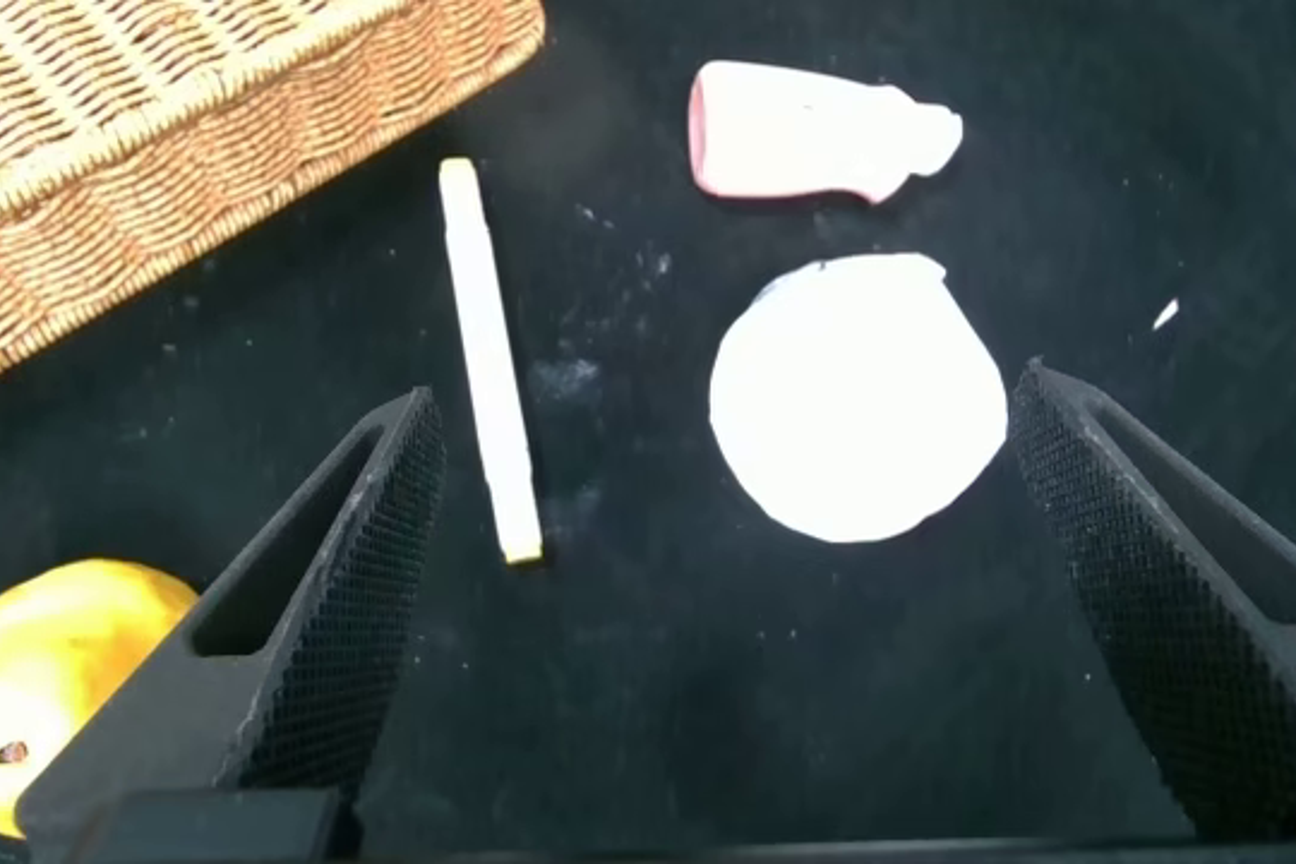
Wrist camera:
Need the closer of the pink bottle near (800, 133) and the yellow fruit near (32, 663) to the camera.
The yellow fruit
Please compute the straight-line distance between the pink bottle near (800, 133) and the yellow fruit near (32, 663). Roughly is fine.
292 millimetres
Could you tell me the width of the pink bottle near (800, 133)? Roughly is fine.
49 millimetres
